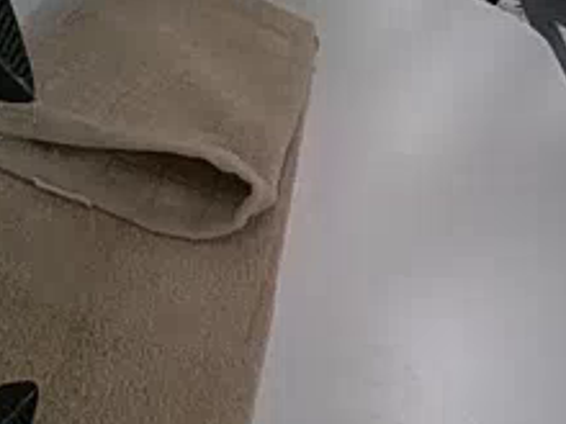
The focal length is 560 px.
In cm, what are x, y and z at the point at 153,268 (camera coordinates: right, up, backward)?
(-6.3, -2.8, -26.8)

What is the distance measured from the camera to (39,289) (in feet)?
0.774

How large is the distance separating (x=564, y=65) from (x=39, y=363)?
13.567 feet

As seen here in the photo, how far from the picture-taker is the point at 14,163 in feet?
0.889

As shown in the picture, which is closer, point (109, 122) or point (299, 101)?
point (109, 122)

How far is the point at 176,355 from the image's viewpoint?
24.1 centimetres

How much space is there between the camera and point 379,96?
50.1 centimetres

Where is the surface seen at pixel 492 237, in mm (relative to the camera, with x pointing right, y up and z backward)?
(160, -20, -433)

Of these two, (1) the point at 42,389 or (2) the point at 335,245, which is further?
(2) the point at 335,245

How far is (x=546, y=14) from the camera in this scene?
14.419 ft

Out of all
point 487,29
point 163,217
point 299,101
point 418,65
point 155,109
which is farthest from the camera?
point 487,29

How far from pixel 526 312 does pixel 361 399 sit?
0.171 metres

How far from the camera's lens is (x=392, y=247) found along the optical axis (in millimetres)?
370

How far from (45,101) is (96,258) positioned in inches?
4.01

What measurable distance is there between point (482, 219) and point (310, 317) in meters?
0.206

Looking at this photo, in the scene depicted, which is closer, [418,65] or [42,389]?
[42,389]

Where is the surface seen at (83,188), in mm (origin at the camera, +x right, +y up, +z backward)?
(-101, 12, -279)

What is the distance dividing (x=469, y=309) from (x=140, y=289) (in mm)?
218

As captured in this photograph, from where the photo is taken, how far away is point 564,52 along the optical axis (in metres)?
3.918

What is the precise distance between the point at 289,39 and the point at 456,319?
0.255 m

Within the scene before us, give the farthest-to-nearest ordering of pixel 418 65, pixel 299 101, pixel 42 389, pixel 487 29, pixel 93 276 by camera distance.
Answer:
pixel 487 29 → pixel 418 65 → pixel 299 101 → pixel 93 276 → pixel 42 389

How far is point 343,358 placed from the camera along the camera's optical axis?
0.293 meters

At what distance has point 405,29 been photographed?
0.630 meters
